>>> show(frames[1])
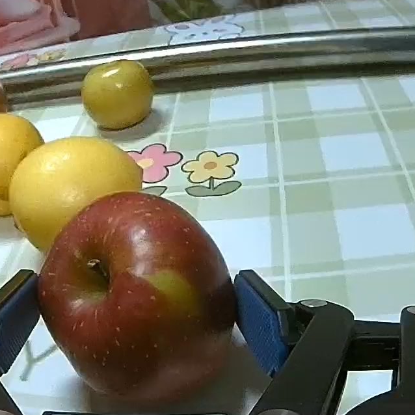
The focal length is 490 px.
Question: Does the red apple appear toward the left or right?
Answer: left

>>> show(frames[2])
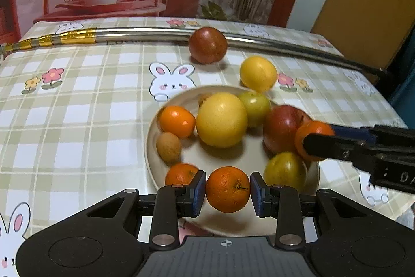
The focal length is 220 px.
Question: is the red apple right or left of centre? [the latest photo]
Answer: right

